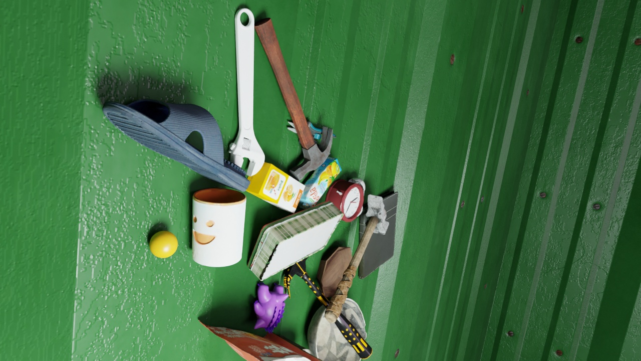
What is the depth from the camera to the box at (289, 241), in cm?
91.0
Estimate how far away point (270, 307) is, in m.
0.886
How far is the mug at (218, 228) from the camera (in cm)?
73.5
